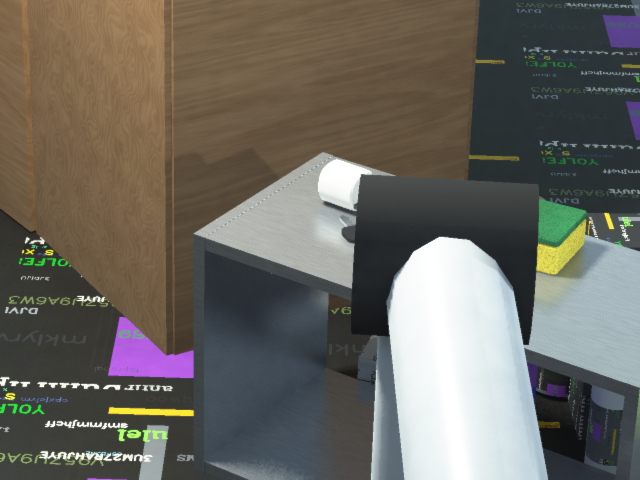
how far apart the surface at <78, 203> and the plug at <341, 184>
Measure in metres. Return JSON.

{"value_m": 0.45}

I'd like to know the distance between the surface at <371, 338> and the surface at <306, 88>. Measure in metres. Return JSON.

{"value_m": 0.25}

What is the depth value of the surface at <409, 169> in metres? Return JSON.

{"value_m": 2.20}

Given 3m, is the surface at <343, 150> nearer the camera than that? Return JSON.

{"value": true}

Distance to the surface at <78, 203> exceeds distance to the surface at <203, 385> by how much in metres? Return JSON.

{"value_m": 0.33}

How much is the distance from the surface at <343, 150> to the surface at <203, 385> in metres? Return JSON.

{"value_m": 0.34}

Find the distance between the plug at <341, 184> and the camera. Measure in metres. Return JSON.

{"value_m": 1.87}

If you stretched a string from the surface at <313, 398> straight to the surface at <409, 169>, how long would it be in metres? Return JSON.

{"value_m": 0.29}

